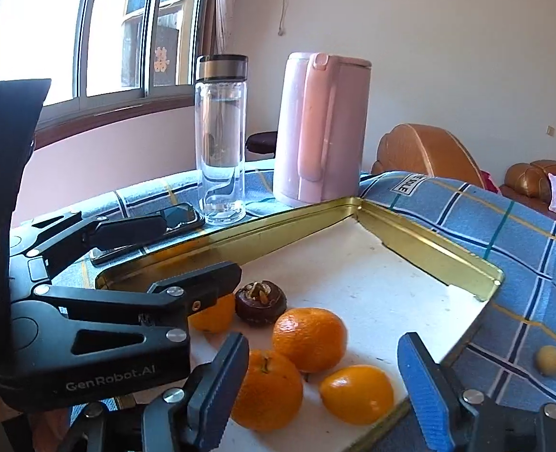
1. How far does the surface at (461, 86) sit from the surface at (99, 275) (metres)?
2.638
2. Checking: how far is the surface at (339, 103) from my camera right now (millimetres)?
350
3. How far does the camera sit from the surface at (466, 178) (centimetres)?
104.2
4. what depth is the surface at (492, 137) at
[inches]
77.4
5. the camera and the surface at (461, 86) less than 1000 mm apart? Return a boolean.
False
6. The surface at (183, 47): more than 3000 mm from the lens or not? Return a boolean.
False
